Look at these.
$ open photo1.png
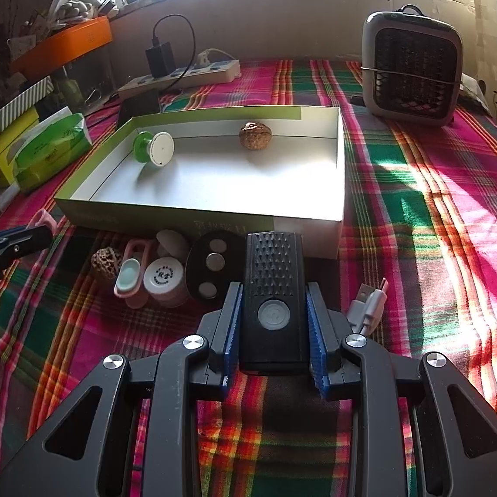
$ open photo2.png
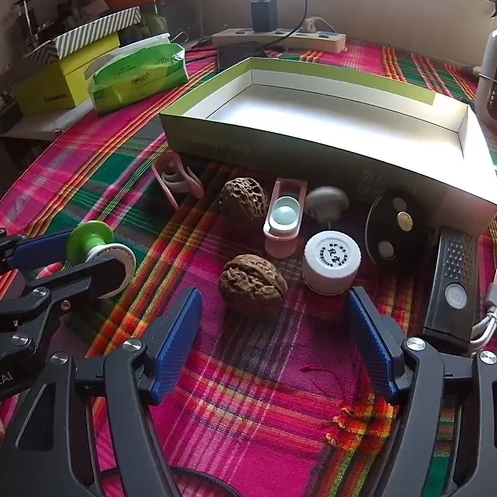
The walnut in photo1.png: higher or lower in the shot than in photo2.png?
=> higher
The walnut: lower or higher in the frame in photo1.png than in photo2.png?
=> higher
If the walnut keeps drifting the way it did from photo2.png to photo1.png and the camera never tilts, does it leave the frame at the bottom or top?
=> top
